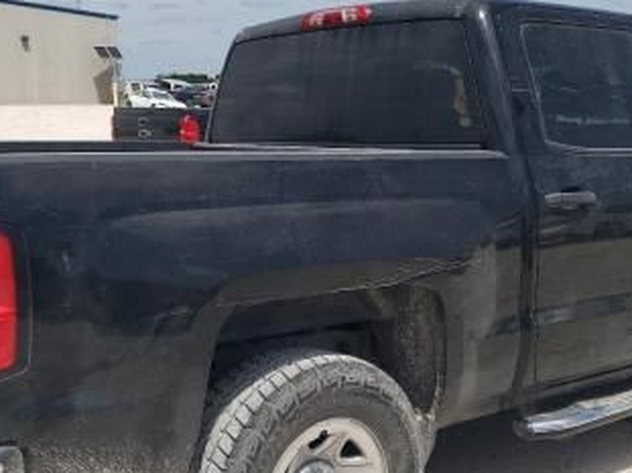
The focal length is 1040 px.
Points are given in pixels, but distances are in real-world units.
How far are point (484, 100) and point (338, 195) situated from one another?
91cm

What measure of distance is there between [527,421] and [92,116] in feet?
144

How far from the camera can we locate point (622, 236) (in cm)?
404

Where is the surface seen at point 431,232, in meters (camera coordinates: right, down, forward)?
(0.38, -0.01, 3.37)

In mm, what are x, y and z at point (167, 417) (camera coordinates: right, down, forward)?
(-406, 495, 2810)

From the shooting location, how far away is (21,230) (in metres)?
2.51

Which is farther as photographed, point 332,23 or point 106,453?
point 332,23

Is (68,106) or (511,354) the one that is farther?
(68,106)

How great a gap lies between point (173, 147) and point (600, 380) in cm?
200

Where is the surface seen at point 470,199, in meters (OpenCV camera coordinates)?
(0.52, -0.12, 3.51)

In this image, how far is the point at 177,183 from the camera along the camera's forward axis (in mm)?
2776

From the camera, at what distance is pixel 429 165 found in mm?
3414

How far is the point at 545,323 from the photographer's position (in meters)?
3.79

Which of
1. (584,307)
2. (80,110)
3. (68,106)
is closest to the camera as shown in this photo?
(584,307)

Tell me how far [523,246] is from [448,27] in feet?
2.90

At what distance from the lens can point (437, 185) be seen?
3.43 m

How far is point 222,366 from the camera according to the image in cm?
317

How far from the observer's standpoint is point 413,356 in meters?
3.60

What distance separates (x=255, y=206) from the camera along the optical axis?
293 cm

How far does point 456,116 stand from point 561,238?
0.59 m

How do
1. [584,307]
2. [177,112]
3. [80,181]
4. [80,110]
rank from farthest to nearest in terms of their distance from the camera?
[80,110]
[177,112]
[584,307]
[80,181]

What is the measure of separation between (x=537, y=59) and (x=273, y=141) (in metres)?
1.26

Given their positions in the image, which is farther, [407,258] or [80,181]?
[407,258]
